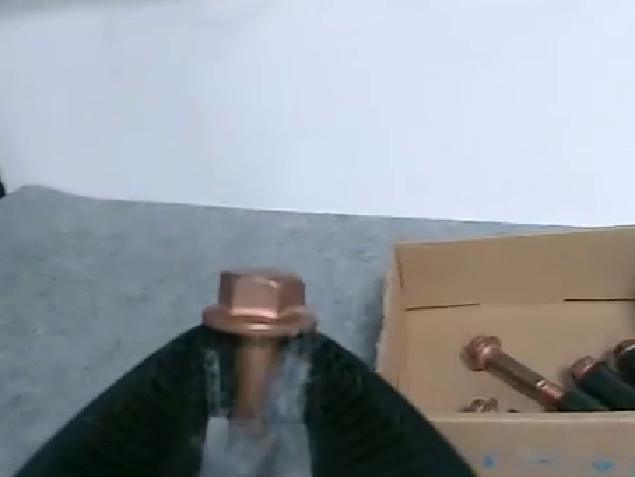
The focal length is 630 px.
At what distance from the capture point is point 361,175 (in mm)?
535

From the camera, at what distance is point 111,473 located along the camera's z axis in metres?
0.09

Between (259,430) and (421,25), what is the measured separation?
39.6 cm

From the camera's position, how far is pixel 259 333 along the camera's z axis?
0.11 meters

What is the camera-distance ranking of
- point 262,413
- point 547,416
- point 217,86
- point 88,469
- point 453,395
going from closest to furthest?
point 88,469 → point 262,413 → point 547,416 → point 453,395 → point 217,86

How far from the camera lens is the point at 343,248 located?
0.51 metres

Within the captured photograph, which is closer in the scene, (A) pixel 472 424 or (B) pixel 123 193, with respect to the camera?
(A) pixel 472 424

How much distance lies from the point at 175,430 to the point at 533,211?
0.44 meters

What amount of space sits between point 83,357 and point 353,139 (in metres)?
0.27

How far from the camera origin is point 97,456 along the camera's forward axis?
87 millimetres

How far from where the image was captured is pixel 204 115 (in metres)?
0.57

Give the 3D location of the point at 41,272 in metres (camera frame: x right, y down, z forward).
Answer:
(-0.249, 0.030, 0.562)

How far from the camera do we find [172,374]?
10.3 cm

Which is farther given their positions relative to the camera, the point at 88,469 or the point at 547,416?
the point at 547,416

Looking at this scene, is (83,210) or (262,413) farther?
(83,210)

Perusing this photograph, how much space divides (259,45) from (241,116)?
7.0 centimetres

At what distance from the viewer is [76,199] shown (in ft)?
2.32

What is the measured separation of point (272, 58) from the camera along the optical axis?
0.51 metres

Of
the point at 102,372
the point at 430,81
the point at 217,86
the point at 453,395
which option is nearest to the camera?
the point at 453,395

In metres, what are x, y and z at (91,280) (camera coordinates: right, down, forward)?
(-0.192, 0.036, 0.532)

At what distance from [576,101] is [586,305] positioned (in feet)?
0.46

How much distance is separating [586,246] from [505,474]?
0.515 feet

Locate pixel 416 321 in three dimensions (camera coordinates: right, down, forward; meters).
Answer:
(0.063, 0.053, 0.408)
